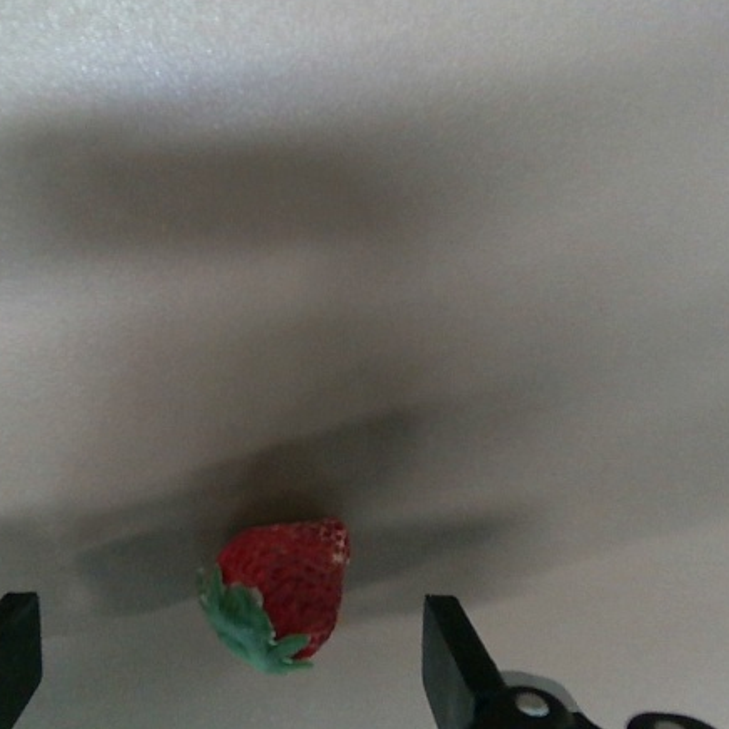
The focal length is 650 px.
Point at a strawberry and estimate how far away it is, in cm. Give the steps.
Location: (271, 594)
Opposite edges: (274, 525), (274, 672)
Size in pixels = 672 - 525 = 147 px
True size ≈ 3.0 cm
Depth = focal length * true size / size in pixels = 650 * 3.0 / 147 = 13.3 cm
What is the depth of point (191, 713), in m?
0.17
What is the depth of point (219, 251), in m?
0.13
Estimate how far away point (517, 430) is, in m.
0.15
